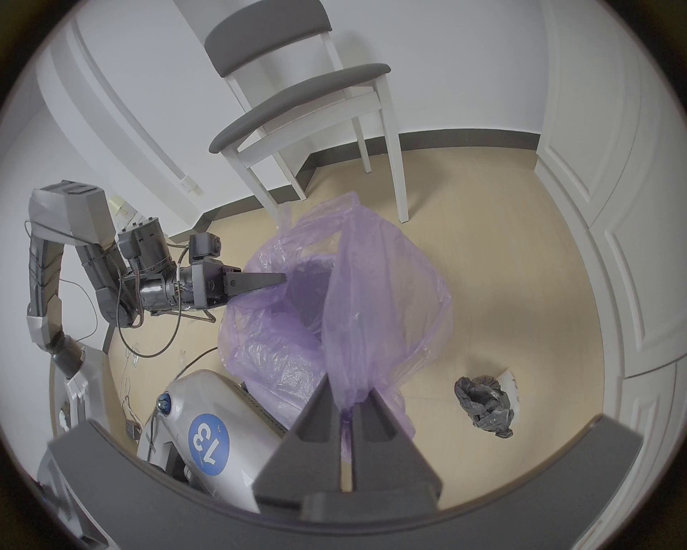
Give me the depth of point x=458, y=253. Report lengths in centimeters.

Roughly 45.6 cm.

Which one's nearer, point x=436, y=126 or point x=323, y=144?

Point x=436, y=126.

How far does the camera sit from point x=408, y=397, in centimeters?

Roughly 34.1 cm.

Point x=448, y=381 is how far from the camera, in centimeters?

Roughly 32.9 cm.

Would you say point x=313, y=190 sits under 100 cm away from the camera? (yes/no)

Yes.

